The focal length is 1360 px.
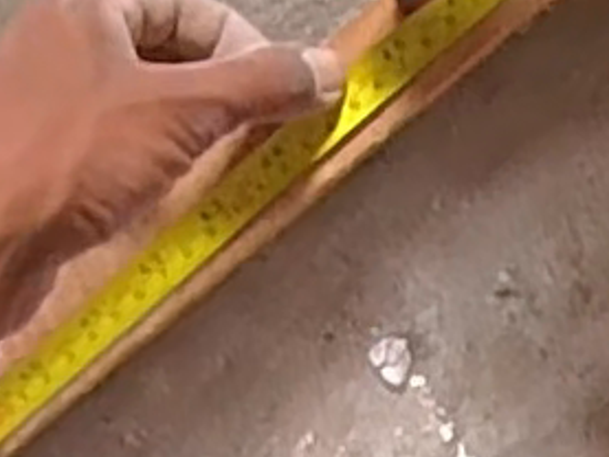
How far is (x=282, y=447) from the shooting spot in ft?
1.620

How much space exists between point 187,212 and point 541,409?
15.3 centimetres

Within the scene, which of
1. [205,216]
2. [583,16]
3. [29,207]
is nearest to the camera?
[29,207]

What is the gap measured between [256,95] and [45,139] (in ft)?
0.213

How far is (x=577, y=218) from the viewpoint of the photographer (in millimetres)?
487

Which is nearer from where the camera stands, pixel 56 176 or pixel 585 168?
pixel 56 176

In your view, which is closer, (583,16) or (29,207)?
(29,207)

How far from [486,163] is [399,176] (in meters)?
0.032

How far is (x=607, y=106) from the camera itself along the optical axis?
0.486 meters

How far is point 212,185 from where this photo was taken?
42.8 centimetres

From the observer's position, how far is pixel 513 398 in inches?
19.19

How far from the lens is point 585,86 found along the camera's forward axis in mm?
486

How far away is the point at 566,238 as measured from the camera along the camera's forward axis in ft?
1.598

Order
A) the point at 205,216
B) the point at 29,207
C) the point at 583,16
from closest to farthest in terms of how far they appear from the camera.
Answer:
the point at 29,207, the point at 205,216, the point at 583,16

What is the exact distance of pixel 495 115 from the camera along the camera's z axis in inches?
19.23

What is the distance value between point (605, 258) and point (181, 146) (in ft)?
0.605

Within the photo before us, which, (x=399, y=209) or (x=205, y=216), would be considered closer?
(x=205, y=216)

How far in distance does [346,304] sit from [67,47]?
16.0cm

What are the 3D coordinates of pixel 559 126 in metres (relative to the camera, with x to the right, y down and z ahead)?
(0.092, -0.037, 0.487)

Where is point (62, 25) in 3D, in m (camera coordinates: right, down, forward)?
(-0.067, -0.057, 0.381)

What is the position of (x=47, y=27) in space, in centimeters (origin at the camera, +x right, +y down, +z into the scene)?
(-7.1, -5.6, 38.0)

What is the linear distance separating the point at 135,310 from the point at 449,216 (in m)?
0.124

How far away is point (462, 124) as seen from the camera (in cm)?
48.9
